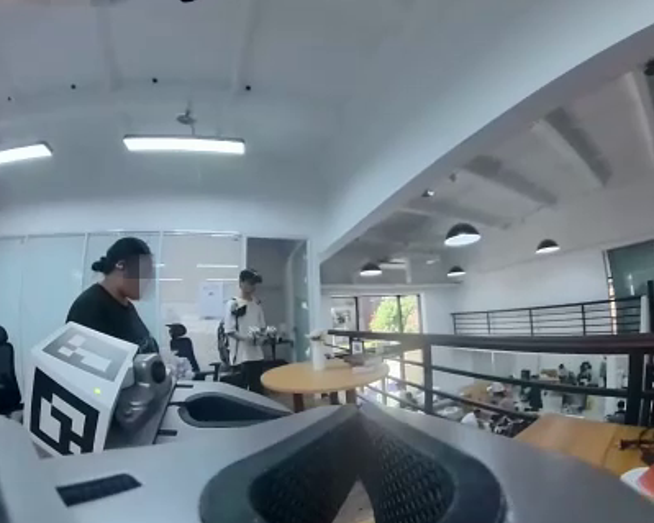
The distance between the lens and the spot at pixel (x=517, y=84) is 0.92 metres.
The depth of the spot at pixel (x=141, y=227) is 3.01 metres.
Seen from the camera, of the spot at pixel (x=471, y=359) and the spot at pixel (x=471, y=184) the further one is the spot at pixel (x=471, y=359).
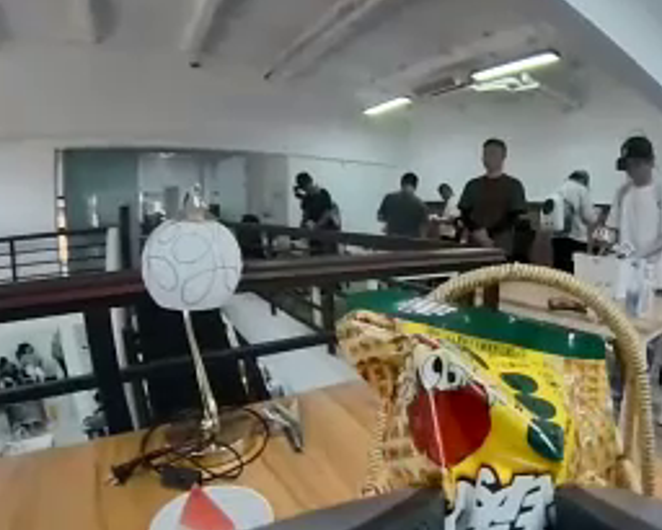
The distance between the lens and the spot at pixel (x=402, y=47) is 4.92 metres.
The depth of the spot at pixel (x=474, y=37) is 4.24 metres.
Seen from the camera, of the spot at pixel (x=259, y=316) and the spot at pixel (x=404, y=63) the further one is the spot at pixel (x=404, y=63).
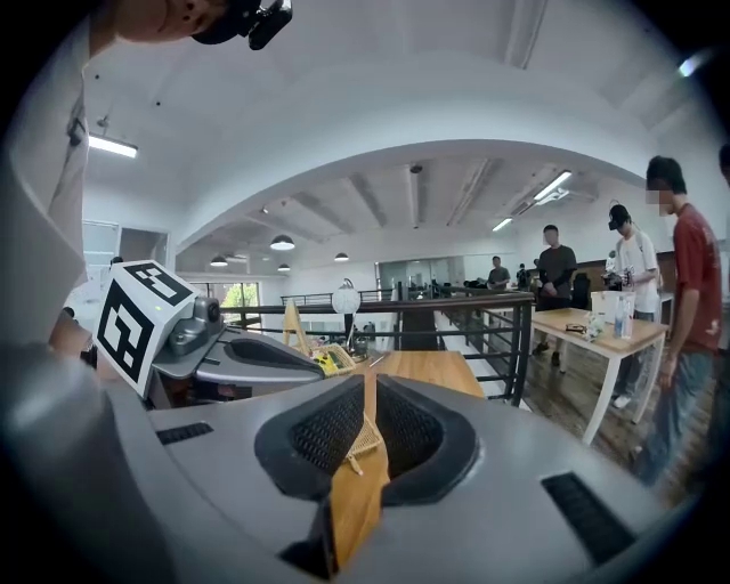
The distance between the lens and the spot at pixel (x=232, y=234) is 5.01 metres.
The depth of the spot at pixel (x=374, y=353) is 0.84 metres.
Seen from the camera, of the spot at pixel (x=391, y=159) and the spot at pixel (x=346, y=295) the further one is the spot at pixel (x=391, y=159).
